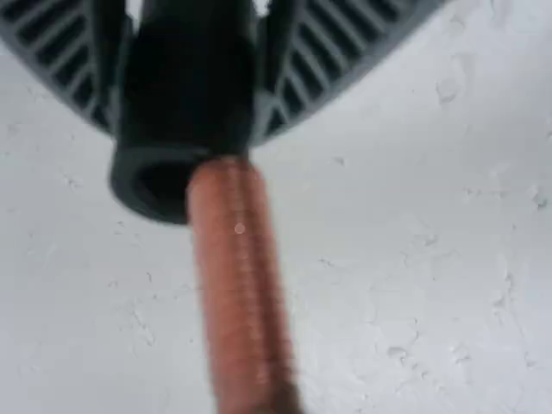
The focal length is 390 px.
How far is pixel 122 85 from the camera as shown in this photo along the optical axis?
0.082 m

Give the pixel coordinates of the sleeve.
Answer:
(180, 112)
